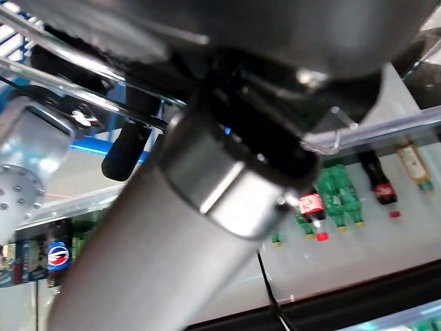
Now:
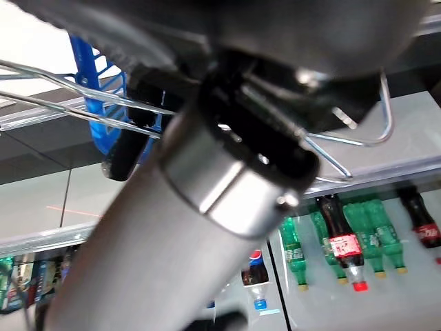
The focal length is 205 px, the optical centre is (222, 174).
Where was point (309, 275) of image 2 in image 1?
[282, 233]
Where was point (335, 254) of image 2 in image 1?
[302, 212]
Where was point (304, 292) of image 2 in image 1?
[278, 248]
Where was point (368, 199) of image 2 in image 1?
[333, 164]
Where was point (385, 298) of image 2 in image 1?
[346, 248]
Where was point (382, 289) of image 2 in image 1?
[343, 241]
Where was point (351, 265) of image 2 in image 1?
[314, 220]
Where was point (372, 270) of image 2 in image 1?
[335, 225]
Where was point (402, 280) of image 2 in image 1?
[360, 232]
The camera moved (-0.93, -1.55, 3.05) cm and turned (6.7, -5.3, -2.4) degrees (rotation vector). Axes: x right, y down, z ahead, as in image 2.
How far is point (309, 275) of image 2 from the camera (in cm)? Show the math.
In image 1: (282, 233)
Lens distortion: small
Without the rotation = (282, 233) rotated by (-6.7, 5.3, 2.4) degrees = (303, 266)
Disparity in y = 266 − 275 = -9 px, too small to triangulate
Depth ≈ 64.9 cm
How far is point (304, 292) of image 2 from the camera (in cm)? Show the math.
In image 1: (278, 248)
Lens distortion: small
Without the rotation = (278, 248) rotated by (-6.7, 5.3, 2.4) degrees = (299, 282)
Disparity in y = 282 − 292 = -10 px
Pixels from centre = 282 − 174 = 108 px
Depth = (focal length × move down − pixels from centre × move ahead) ÷ disparity = (205 × (-1.55) − 108 × 3.05) ÷ (-10) = (-317.75 − 329.4) ÷ (-10) = -647.15 ÷ (-10) = 64.7 cm
